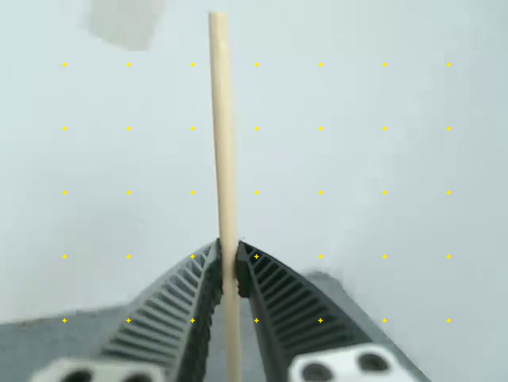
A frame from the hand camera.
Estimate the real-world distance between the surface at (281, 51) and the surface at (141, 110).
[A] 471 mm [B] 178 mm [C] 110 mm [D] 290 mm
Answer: [B] 178 mm
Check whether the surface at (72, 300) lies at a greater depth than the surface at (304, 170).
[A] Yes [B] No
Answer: [B] No
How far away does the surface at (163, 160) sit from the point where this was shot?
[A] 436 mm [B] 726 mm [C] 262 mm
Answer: [A] 436 mm
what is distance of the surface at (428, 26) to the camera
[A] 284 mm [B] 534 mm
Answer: [B] 534 mm
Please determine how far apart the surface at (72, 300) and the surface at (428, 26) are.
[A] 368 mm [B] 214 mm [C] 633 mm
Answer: [C] 633 mm
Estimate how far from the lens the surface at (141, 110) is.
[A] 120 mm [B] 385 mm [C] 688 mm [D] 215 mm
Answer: [B] 385 mm
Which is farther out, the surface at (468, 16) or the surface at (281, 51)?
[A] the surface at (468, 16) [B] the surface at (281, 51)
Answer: [A] the surface at (468, 16)
